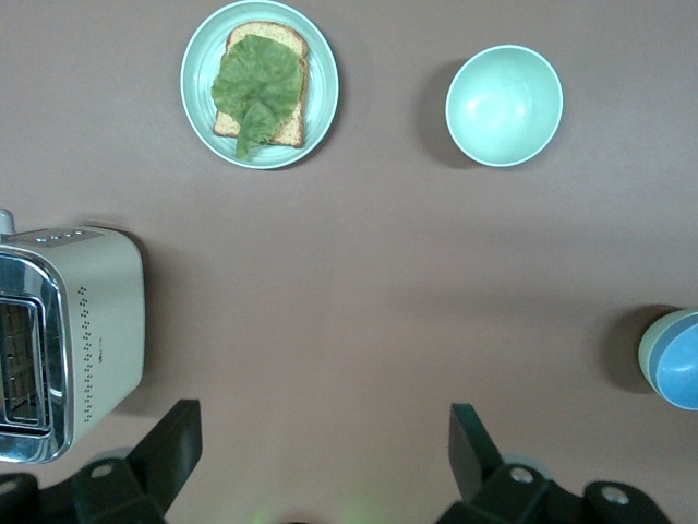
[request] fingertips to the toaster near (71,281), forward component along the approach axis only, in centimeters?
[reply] Along the tool axis, the toaster near (71,281) sits beyond the tool tip by 28.8 centimeters.
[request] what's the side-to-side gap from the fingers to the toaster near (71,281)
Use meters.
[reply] The lateral move that lines the hand up with the toaster near (71,281) is 0.292 meters left.
